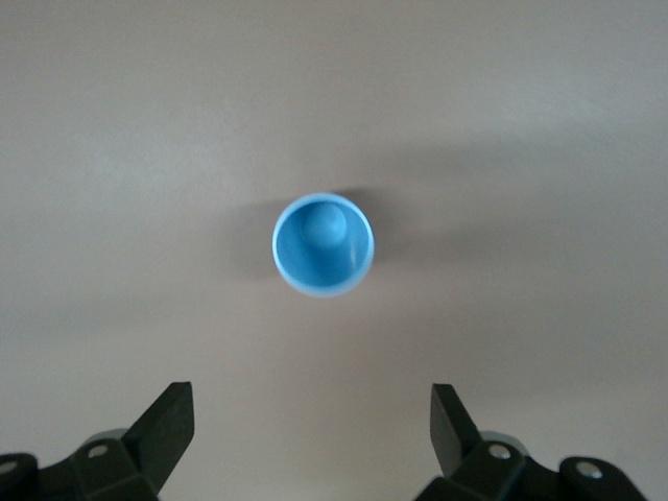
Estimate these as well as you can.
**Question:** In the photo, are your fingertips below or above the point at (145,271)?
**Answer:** below

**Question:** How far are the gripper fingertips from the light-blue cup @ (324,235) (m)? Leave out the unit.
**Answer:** 0.25

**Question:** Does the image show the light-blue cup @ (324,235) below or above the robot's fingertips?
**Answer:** above

